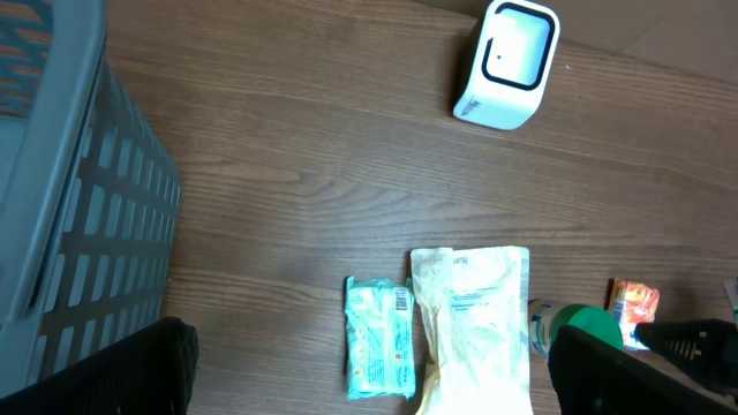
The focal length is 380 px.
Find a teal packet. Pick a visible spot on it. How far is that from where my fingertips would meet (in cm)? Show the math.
Where the fingertips would meet: pixel (367, 341), depth ≈ 9.5 cm
Teal packet: pixel (381, 300), depth ≈ 40.3 cm
Ahead = object depth − fingertip depth = 40.3 − 9.5 = 30.8 cm
Right of the fingertips ≈ 1.2 cm
Down from the fingertips ≈ 6.5 cm
Total distance = √(ahead² + right² + down²) = √(30.8² + 1.2² + 6.5²) = 31.5 cm
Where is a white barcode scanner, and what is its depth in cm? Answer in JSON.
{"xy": [513, 38], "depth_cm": 41.4}
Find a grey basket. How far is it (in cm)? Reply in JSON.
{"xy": [90, 176], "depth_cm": 18.4}
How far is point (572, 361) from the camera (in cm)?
8.5
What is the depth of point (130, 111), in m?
0.23
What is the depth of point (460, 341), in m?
0.40
